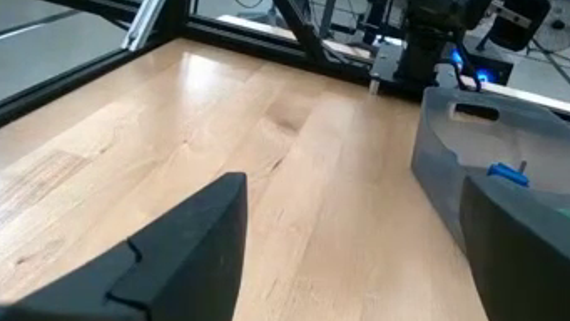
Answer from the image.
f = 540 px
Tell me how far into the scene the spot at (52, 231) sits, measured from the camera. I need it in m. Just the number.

0.367

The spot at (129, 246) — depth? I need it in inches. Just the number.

3.0

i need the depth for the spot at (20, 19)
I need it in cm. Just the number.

290.6

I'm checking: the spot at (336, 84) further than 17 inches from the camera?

Yep

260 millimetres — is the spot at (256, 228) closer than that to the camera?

Nope

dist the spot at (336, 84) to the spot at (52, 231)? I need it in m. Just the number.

0.454

